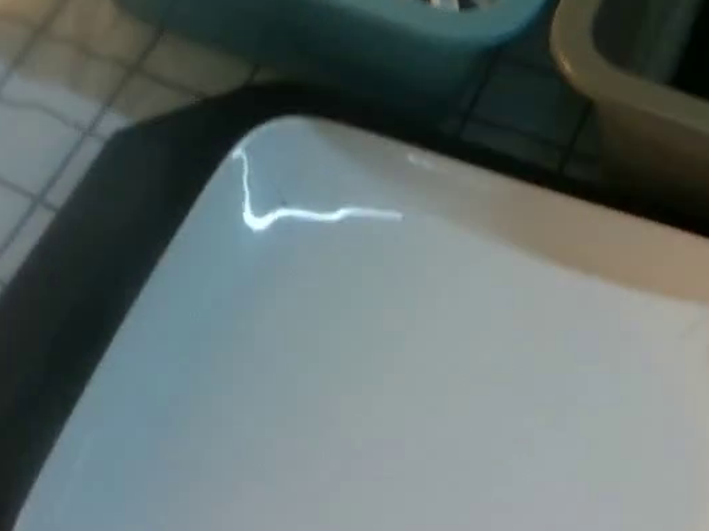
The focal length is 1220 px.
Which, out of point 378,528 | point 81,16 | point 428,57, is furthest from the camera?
point 81,16

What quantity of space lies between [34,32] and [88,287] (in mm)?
154

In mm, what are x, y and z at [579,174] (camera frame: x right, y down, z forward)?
(96, -39, 520)

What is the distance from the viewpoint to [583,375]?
460mm

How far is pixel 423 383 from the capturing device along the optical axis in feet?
1.504

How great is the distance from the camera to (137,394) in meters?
0.448

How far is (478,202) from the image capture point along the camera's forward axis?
49.2 centimetres

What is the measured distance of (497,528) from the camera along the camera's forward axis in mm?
425

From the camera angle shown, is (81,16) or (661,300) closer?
(661,300)

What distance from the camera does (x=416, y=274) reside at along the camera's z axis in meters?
0.485

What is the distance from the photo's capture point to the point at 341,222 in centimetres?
49.6

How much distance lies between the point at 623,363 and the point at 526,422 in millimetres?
47

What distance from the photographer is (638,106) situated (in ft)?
1.387

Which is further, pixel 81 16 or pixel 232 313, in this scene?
pixel 81 16

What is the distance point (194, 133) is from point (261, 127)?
28 millimetres

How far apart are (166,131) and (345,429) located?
0.468ft

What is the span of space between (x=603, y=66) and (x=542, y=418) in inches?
5.14

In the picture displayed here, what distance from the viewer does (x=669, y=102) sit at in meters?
0.424

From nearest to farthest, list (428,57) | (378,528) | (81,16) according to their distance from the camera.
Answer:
(378,528)
(428,57)
(81,16)

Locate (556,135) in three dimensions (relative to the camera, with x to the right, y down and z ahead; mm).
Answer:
(89, -57, 534)

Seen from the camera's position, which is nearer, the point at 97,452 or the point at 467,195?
the point at 97,452

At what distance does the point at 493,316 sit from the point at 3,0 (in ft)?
0.863

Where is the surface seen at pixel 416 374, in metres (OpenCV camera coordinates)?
(0.023, 0.041, 0.461)
